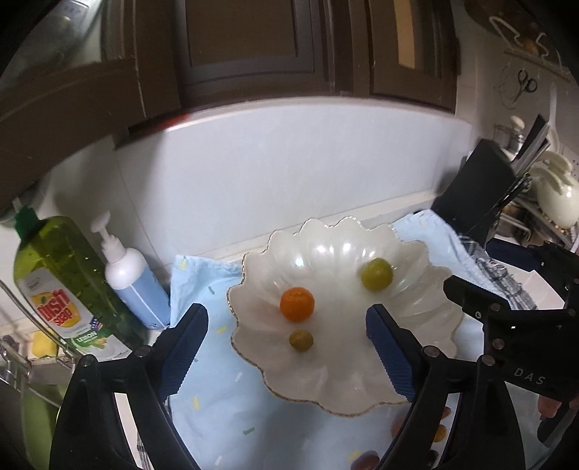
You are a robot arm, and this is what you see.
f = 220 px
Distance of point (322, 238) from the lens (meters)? 0.345 m
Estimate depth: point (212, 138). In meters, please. 0.228 m
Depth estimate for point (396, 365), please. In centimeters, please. 7.3 cm
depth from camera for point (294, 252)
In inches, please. 13.0 in
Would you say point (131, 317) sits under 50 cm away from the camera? yes
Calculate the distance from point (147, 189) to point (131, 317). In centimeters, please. 17.2 cm
